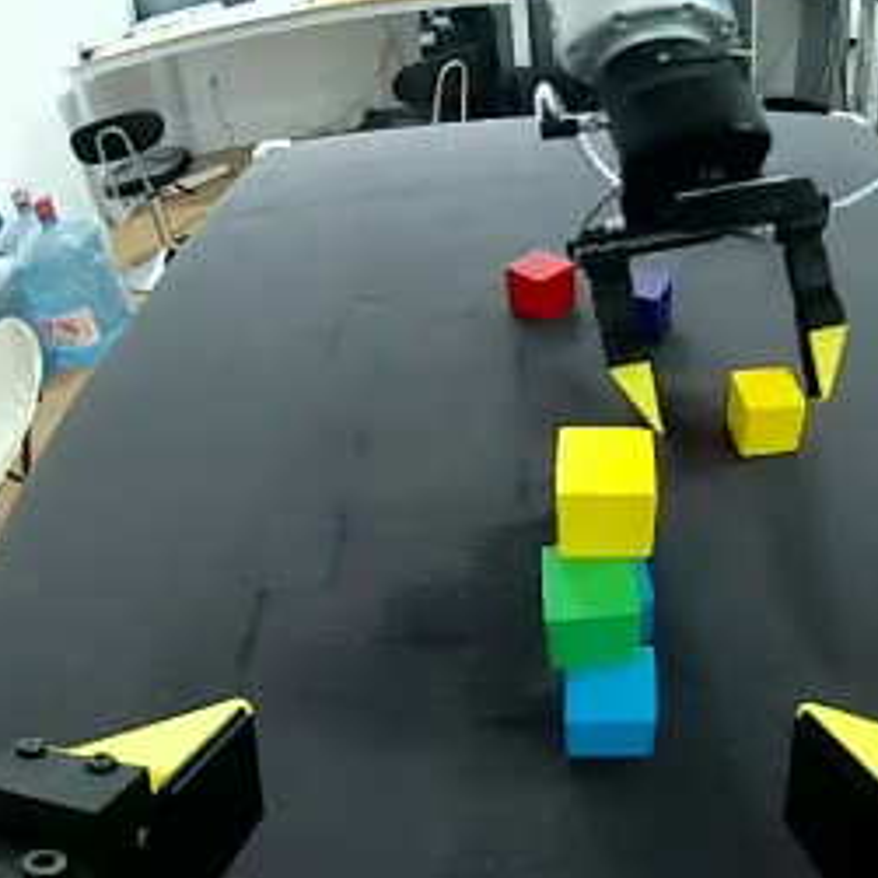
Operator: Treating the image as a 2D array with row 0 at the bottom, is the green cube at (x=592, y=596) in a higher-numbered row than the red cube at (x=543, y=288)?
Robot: no
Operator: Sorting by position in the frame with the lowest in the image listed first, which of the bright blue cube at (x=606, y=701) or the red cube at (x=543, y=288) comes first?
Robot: the bright blue cube
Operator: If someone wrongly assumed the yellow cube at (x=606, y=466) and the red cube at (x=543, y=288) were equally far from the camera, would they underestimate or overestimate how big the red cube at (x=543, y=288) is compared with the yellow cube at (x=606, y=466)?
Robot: underestimate
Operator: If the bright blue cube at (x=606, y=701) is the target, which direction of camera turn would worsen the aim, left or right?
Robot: left
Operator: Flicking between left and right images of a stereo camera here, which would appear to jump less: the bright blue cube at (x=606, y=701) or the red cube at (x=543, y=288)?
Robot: the red cube
